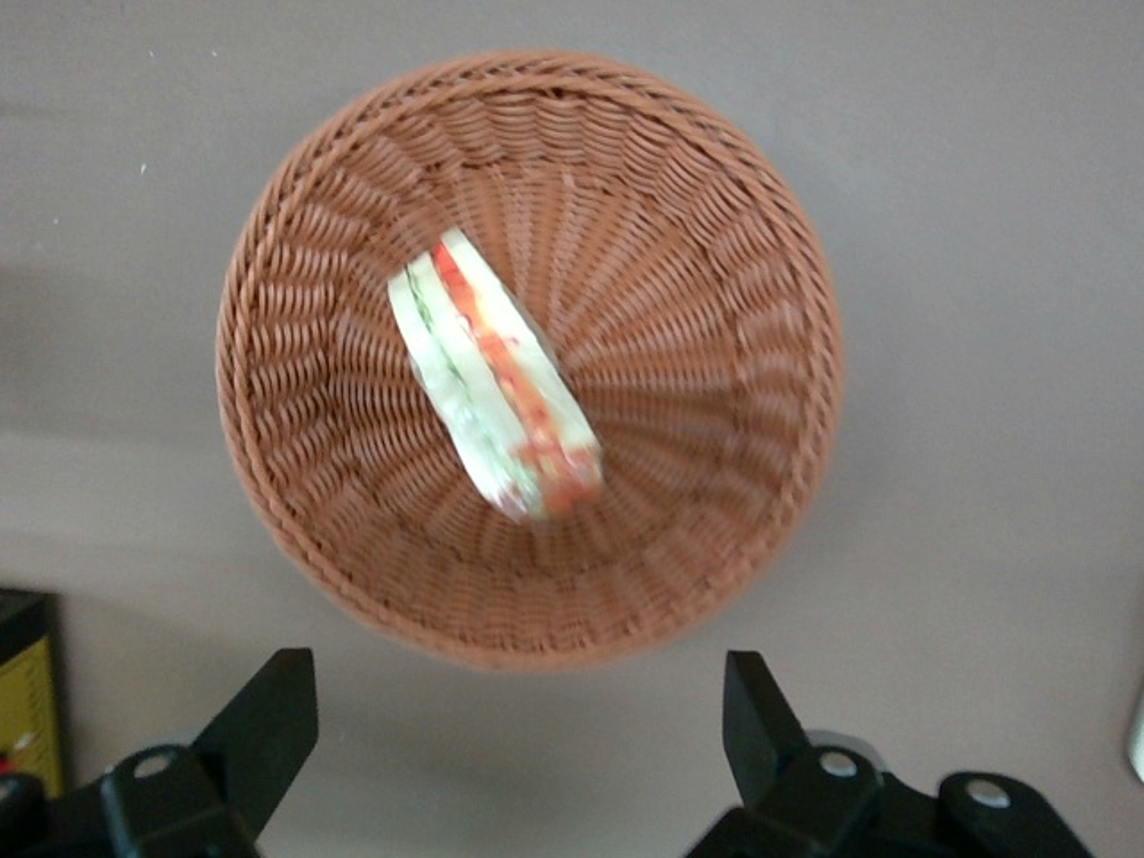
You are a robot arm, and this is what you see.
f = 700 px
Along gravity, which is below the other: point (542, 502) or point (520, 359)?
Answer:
Point (520, 359)
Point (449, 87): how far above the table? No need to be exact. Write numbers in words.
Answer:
Two inches
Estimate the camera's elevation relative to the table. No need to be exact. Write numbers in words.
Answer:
Fifteen inches
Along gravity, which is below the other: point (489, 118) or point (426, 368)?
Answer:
Point (489, 118)
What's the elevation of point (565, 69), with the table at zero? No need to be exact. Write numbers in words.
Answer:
Two inches
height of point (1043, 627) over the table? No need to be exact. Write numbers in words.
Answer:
Zero inches
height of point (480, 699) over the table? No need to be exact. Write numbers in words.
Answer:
Zero inches
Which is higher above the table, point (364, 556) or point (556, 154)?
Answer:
Point (364, 556)
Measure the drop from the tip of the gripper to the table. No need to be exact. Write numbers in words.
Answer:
Nine inches
